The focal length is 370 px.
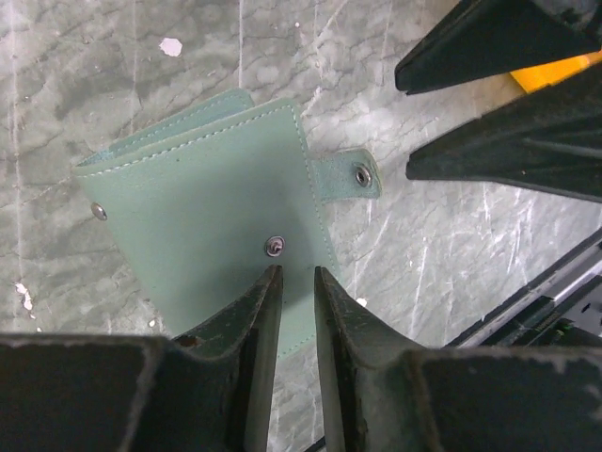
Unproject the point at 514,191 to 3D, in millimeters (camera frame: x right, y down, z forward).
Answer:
(155, -27, 265)

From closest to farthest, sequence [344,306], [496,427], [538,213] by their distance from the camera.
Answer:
[496,427] < [344,306] < [538,213]

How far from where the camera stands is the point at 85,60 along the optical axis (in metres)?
0.12

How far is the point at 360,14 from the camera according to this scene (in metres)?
0.17

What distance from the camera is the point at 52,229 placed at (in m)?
0.13

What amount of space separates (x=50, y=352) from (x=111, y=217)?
0.329 feet

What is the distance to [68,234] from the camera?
0.439 feet

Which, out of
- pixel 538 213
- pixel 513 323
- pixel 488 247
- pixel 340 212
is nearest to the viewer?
pixel 340 212

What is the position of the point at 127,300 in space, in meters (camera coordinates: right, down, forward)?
(-0.070, 0.030, 0.149)

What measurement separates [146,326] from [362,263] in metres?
0.12

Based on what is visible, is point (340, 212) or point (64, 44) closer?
point (64, 44)

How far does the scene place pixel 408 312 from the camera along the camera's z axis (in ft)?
0.78

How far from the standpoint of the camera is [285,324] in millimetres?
165

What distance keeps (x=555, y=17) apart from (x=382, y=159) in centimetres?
9.7

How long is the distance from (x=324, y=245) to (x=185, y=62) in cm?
9.2

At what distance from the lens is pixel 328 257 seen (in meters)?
0.17

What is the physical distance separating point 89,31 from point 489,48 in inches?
5.30

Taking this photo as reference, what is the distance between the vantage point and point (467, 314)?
0.27 m

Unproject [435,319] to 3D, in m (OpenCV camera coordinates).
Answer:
(0.094, 0.063, 0.253)

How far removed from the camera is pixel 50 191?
0.13 m

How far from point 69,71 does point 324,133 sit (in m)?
0.10

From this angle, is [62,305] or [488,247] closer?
[62,305]
